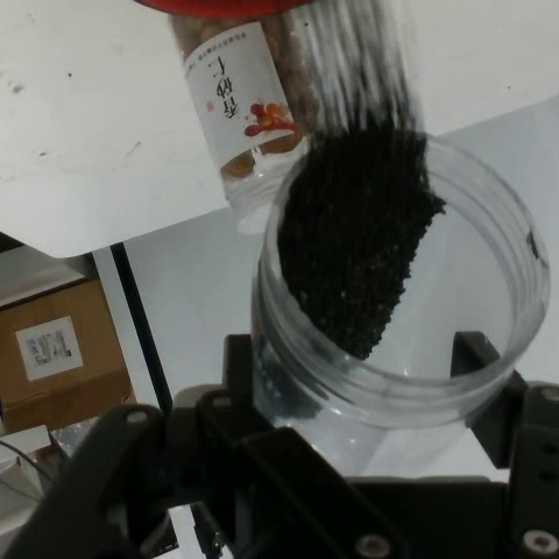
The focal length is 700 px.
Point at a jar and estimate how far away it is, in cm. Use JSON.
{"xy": [256, 105], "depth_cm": 33.6}
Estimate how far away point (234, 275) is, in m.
1.090
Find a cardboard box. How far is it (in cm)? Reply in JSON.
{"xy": [52, 349], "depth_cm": 132.7}
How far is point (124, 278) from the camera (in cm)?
92.7
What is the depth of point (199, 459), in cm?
14.1
